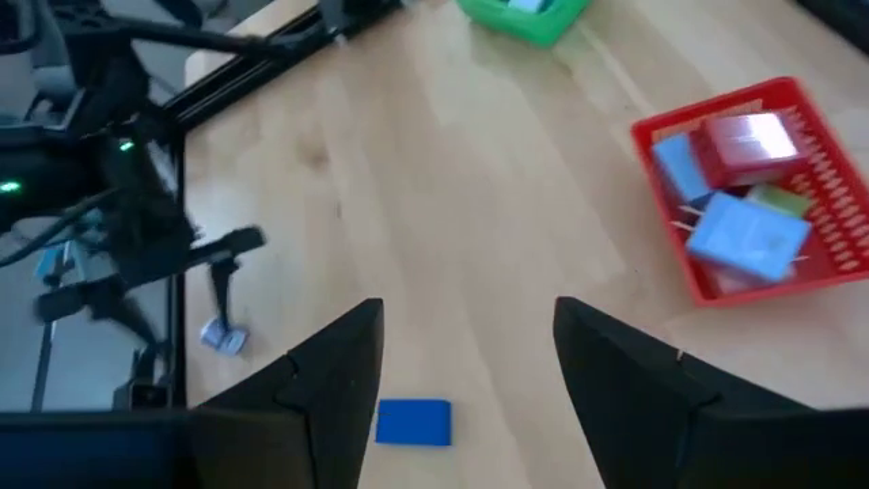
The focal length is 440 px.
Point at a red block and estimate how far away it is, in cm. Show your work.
Position in the image: (750, 148)
Edge pixels: (746, 116), (755, 182)
Size in the image = √((755 − 746)² + (182 − 116)²) = 67 px
Actual size ≈ 4.5 cm
Depth = focal length × actual size ÷ size in the image = 440 × 4.5 ÷ 67 = 29.6 cm
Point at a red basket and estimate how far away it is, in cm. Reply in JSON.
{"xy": [831, 184], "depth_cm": 29.1}
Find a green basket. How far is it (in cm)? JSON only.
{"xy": [541, 26], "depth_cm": 45.1}
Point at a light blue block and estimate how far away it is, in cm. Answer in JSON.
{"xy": [750, 238], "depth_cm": 28.1}
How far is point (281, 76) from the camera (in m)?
0.652
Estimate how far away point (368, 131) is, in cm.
53.6
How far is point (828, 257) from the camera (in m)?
0.304
